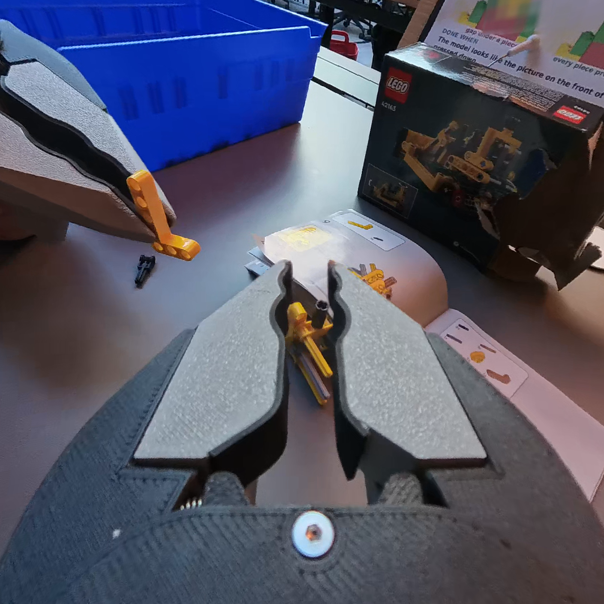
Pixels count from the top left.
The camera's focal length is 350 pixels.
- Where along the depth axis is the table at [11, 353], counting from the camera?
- 189 millimeters
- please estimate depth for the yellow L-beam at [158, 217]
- 160 millimeters
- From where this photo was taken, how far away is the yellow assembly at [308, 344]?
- 182 millimeters
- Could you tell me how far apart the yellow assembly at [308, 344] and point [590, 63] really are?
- 303 millimeters
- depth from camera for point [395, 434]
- 68 millimeters
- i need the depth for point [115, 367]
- 191 millimeters
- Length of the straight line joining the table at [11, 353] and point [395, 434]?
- 210 millimeters
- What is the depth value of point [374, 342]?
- 91 millimeters
